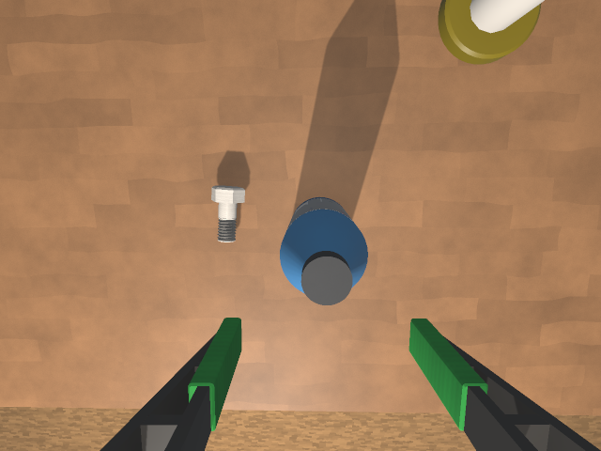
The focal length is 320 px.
Question: Measure the straight-line distance from the bottle at pixel column 323, row 266 to the bolt at pixel column 227, row 209. Use centimeters. Number only.
Answer: 18.4

Question: Is the bolt at pixel column 227, row 209 out past 70 centimetres from the camera? Reply YES or NO.
Answer: NO.

Question: Am I right that pixel column 316, row 308 is closer to the camera than the bottle at pixel column 323, row 266, or not? Reply YES or NO.
Answer: NO.

Question: how about pixel column 57, row 116, is it farther than 20 centimetres from the camera
Reply YES or NO.
Answer: YES.

Question: Pixel column 581, row 425 vs pixel column 116, row 285: is the first one nearer the camera? Reply YES or NO.
Answer: NO.

Question: Quick check: how far is pixel column 84, row 209 from pixel column 316, row 308 in centimeters? Number only.
Answer: 29.3

